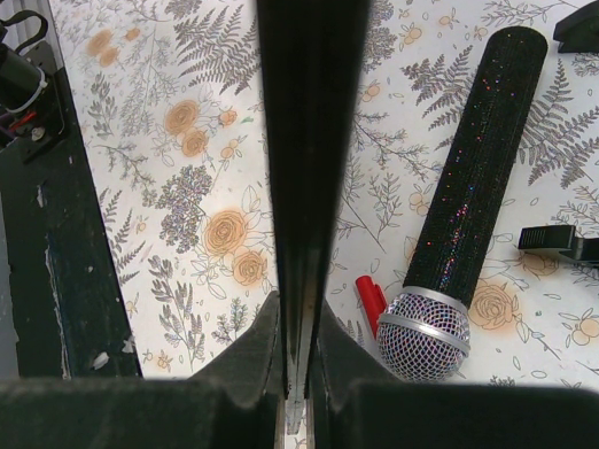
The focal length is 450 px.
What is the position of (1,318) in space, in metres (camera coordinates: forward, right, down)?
(0.437, -0.293, 0.093)

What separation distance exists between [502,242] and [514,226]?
0.042ft

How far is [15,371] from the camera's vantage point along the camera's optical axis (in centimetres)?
40.1

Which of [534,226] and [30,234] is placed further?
[30,234]

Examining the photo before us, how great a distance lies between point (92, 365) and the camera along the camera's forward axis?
1.208ft

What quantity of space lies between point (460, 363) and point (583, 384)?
64 millimetres

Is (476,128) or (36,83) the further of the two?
(36,83)

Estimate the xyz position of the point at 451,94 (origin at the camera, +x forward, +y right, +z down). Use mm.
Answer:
(332, 111, -94)

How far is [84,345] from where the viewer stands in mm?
381

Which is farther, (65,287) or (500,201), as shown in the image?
(65,287)

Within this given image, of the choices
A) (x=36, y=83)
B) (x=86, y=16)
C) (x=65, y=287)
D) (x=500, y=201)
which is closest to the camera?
(x=500, y=201)

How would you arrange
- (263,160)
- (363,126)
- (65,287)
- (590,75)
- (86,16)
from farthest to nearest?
1. (86,16)
2. (65,287)
3. (263,160)
4. (363,126)
5. (590,75)

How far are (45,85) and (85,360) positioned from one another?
0.36 m

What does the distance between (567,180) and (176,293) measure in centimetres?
28.9

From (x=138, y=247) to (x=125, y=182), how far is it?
3.11 inches

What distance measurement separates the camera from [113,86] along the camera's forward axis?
51.6cm

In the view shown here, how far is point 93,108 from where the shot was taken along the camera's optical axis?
0.51 meters

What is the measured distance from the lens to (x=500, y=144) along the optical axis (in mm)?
264

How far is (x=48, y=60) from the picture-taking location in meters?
0.59

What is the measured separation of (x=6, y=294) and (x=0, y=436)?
503 mm

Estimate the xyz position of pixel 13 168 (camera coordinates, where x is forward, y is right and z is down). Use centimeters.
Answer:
(53.5, -33.9, -6.6)

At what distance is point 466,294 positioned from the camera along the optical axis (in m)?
0.24

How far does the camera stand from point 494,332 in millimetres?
256
